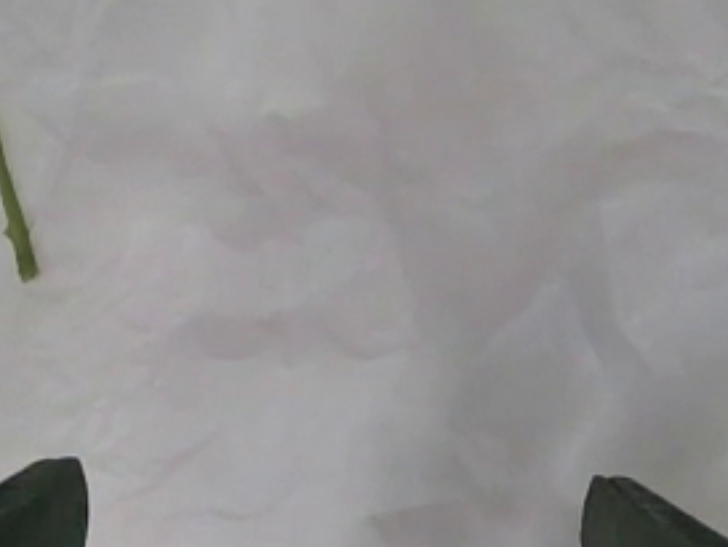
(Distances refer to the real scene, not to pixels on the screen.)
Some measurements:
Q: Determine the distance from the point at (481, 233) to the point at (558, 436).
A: Roughly 2.2 inches.
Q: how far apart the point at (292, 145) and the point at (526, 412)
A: approx 3.8 inches
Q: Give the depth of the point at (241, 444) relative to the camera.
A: The depth is 11.1 inches.
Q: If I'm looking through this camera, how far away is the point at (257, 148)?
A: Around 11.5 inches.
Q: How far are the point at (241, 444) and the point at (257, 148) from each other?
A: 3.2 inches or so.
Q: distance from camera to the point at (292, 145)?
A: 11.4 inches, roughly.
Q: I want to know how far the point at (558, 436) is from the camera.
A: I'd say 10.1 inches.
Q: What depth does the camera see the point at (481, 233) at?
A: Estimated at 10.6 inches.
